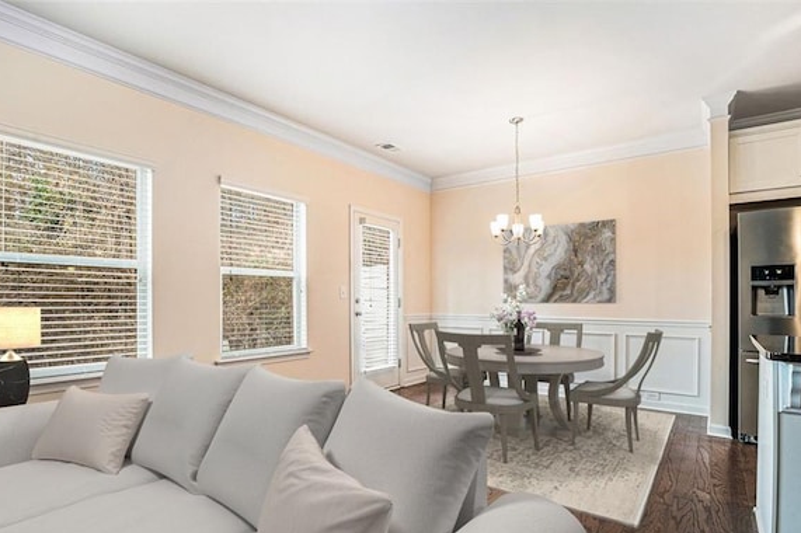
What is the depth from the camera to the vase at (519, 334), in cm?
376.9
